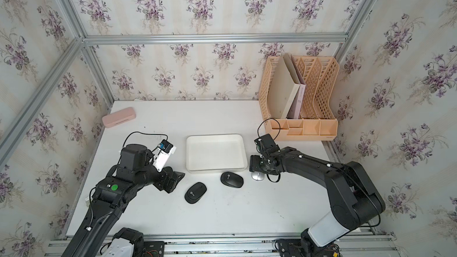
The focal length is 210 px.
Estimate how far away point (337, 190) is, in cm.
46.1
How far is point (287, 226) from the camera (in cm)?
83.6
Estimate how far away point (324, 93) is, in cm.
112.6
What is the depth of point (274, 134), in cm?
101.5
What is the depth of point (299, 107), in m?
0.964
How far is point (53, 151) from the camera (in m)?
0.806
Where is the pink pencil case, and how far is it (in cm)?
(114, 118), 111.5 cm
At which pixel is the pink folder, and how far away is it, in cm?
(295, 112), 100.2 cm
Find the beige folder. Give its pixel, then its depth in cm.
(283, 83), 100.3 cm
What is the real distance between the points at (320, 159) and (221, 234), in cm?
46.6
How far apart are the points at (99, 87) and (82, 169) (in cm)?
42.8
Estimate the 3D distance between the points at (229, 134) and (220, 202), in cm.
33.0
